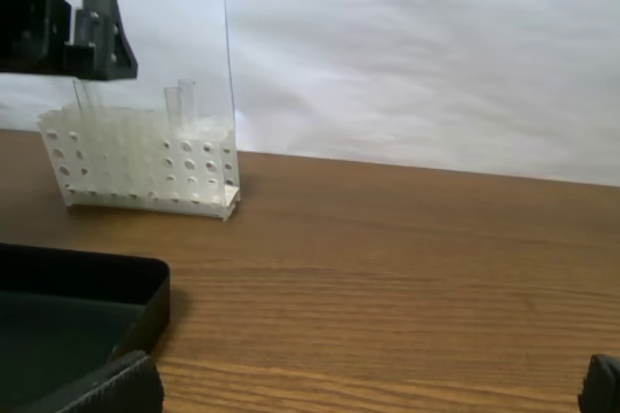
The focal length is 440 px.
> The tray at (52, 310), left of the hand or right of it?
left
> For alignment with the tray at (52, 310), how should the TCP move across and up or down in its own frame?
24.8 centimetres to the left, then 12.9 centimetres down
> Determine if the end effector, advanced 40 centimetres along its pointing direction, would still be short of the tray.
Nope
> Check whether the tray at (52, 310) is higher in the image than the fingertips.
Yep
